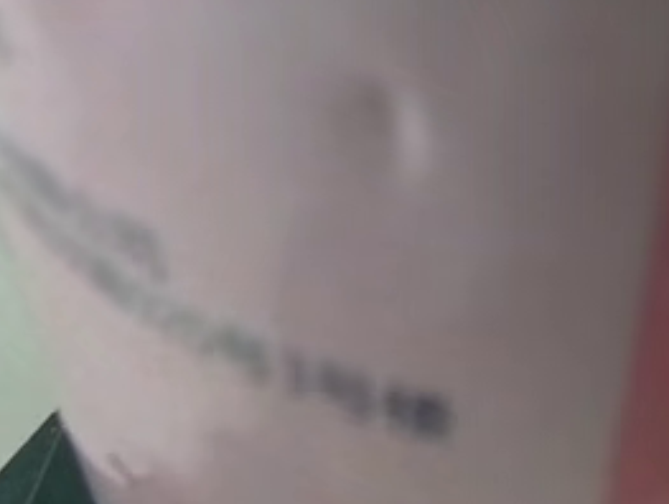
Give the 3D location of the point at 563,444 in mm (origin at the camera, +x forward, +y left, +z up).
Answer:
(48, -11, -9)

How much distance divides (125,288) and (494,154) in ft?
0.07

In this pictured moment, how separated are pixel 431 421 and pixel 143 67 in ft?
0.07

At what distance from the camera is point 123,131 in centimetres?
4.9

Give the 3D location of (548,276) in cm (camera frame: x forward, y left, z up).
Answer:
(4.5, -1.0, -0.1)

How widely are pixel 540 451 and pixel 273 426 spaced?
14 millimetres

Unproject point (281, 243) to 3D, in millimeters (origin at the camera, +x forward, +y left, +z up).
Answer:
(48, 2, 0)

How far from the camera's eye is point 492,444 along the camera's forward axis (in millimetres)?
49

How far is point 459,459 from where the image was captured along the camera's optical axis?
0.163 feet

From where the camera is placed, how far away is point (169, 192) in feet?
0.16

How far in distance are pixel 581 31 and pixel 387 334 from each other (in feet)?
0.06

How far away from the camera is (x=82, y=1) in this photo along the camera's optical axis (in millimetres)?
48

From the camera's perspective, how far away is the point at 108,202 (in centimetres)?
5.2

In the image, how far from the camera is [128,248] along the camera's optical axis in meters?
0.05

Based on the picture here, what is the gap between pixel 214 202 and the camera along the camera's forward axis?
0.158 feet

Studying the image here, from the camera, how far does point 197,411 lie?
0.06m
